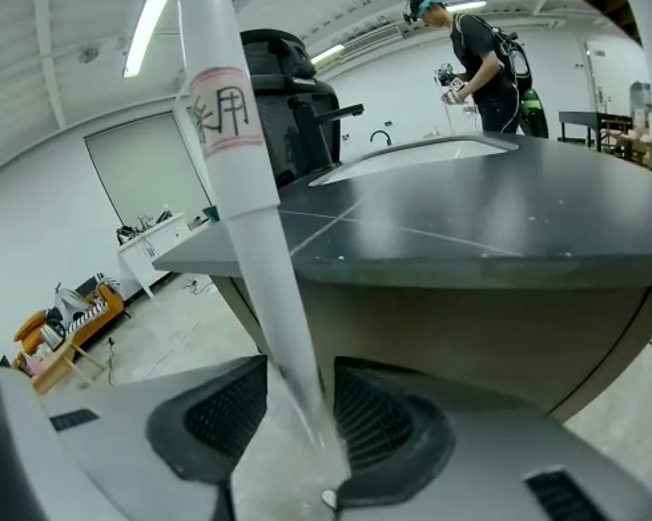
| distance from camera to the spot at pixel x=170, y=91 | 2.000 m |
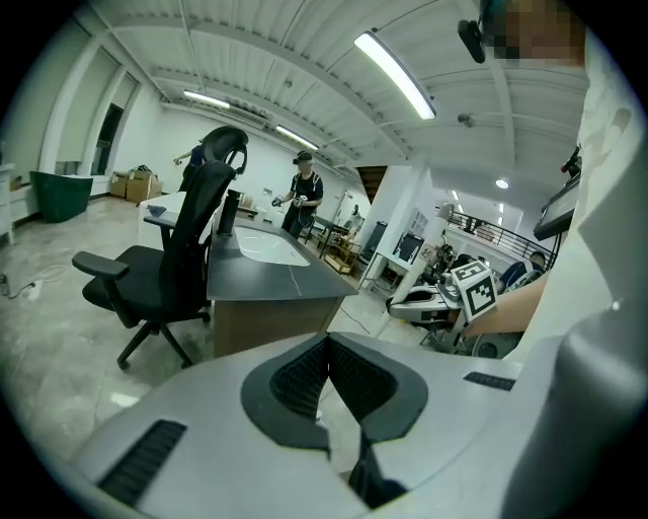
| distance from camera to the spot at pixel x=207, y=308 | 0.942 m |
